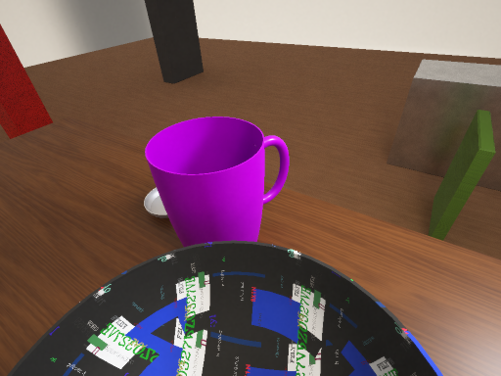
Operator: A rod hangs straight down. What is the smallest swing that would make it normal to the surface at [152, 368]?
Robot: 42 deg
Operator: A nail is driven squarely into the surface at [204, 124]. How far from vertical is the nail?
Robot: 90 deg
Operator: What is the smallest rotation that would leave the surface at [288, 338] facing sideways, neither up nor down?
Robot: 44 deg
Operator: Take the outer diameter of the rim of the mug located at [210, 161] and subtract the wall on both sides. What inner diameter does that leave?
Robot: 96 mm
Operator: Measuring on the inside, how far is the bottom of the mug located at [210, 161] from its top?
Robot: 114 mm
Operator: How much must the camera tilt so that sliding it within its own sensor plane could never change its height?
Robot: 52 deg
